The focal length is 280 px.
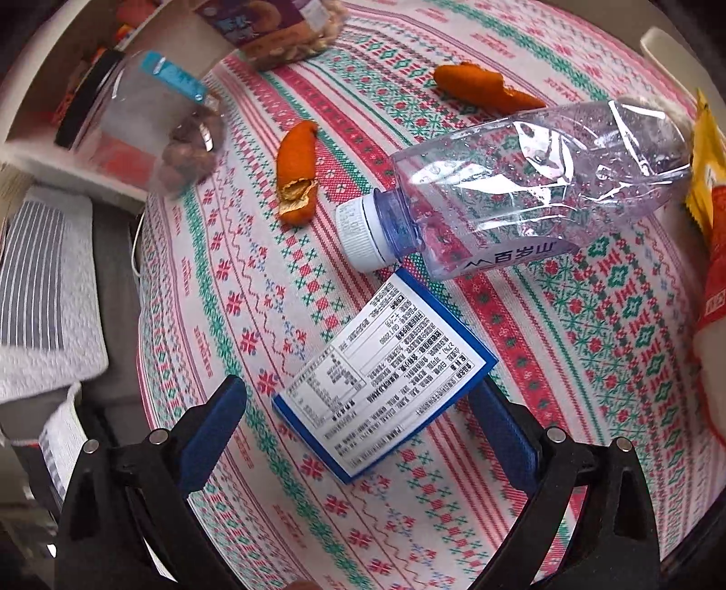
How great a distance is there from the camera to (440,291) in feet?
0.417

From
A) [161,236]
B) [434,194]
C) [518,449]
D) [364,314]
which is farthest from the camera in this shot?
[161,236]

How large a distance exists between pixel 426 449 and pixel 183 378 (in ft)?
0.631

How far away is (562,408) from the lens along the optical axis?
9.8 cm

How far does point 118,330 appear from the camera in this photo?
48.0cm

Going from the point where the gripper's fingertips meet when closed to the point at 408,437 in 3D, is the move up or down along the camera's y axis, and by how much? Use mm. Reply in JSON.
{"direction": "down", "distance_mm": 23}

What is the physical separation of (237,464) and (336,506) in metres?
0.080

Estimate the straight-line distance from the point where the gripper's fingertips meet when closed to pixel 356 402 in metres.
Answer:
0.018

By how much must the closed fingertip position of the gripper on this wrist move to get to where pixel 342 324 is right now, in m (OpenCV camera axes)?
(-0.007, -0.023, 0.011)

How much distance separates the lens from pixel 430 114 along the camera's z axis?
139mm

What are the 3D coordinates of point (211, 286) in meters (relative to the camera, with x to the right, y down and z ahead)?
(-0.108, -0.011, 0.187)

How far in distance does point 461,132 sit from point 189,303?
0.715ft

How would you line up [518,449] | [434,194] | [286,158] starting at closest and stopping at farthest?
1. [518,449]
2. [434,194]
3. [286,158]

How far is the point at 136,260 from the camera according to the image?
687 millimetres

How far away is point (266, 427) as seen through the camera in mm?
155

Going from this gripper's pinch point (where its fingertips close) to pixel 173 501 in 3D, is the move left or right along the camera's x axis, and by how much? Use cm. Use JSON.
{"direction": "left", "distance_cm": 4.3}

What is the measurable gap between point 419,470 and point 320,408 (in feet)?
0.197

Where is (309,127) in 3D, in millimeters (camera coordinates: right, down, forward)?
(-33, -117, 161)

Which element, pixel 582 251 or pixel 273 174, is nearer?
pixel 582 251

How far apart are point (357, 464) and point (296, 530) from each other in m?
0.098

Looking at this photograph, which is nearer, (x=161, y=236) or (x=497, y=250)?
(x=497, y=250)

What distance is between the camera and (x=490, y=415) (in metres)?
0.089

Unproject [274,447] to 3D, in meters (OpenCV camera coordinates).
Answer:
(-0.052, 0.091, 0.152)

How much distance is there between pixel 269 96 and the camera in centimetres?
19.4

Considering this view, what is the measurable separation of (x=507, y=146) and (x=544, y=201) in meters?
0.024

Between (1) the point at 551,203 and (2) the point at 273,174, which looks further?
(2) the point at 273,174

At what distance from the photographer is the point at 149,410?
0.704 ft
